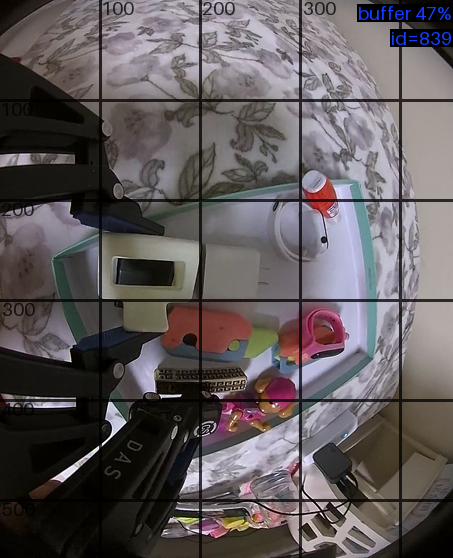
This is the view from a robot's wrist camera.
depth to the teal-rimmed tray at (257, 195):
156 mm
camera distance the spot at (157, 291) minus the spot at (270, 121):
-68 mm
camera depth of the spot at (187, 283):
105 mm
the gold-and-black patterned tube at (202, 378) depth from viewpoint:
162 mm
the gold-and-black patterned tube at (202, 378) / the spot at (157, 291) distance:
98 mm
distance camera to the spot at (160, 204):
158 mm
